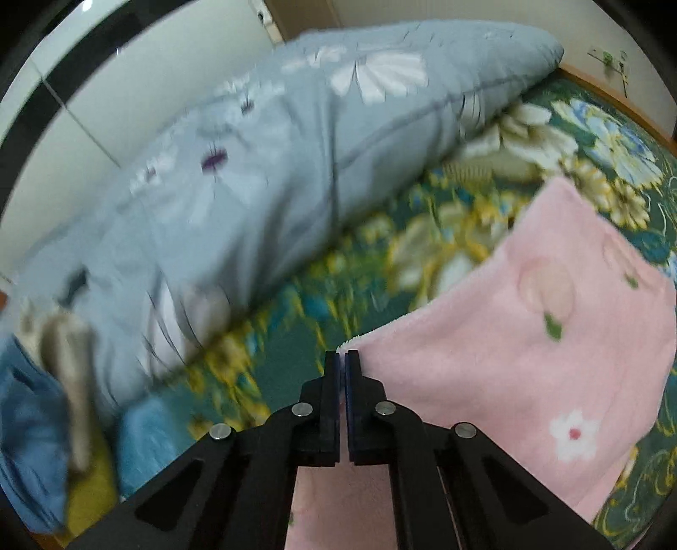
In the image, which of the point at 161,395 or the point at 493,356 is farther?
the point at 161,395

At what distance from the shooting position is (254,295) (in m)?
0.187

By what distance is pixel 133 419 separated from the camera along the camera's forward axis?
197 mm

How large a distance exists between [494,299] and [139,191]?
21.49 inches

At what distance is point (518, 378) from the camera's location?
11.2 cm

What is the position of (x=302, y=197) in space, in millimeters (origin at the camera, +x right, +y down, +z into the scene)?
(-24, -65, 170)

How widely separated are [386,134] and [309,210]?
0.085 meters

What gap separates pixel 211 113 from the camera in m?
0.418

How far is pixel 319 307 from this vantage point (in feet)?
0.592

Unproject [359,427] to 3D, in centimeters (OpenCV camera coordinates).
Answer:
(0.7, 4.3, 7.5)

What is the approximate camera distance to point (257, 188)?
0.174 m

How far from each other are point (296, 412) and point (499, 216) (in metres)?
0.187

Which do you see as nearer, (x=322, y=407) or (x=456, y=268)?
(x=322, y=407)

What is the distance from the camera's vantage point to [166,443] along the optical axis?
0.572 feet

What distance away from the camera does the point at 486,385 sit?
0.381 feet

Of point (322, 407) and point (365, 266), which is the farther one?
point (365, 266)

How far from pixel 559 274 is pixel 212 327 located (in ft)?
0.813
